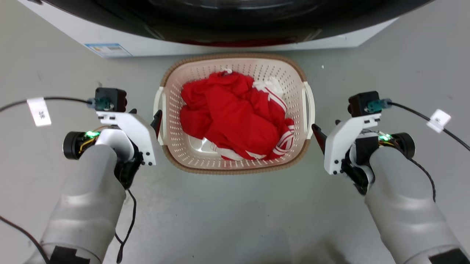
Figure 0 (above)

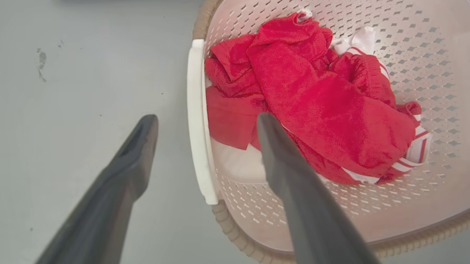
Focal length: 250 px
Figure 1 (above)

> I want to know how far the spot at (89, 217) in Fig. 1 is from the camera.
63 millimeters
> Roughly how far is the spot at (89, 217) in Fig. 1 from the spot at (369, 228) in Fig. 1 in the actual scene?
265 millimeters
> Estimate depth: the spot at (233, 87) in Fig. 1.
315 millimeters
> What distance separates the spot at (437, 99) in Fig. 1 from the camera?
320 millimeters
